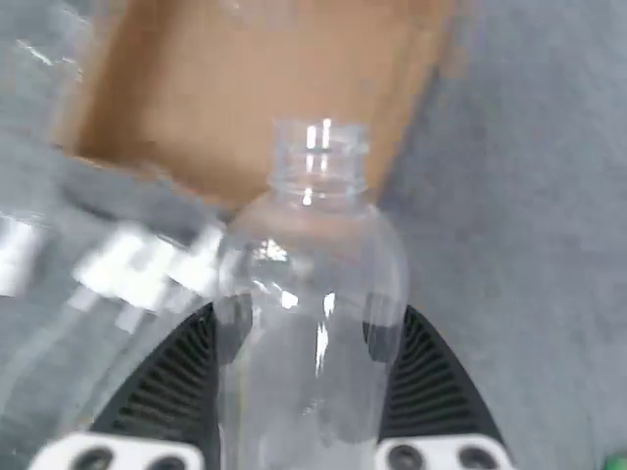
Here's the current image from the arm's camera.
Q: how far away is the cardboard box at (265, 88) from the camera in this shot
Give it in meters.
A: 0.272 m
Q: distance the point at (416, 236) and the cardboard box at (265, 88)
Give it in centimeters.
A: 13.3 cm
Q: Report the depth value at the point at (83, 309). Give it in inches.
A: 10.3 in
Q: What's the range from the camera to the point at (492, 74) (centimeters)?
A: 28.9 cm
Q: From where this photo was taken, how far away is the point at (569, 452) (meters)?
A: 0.318 m
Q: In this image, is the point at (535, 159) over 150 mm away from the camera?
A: yes
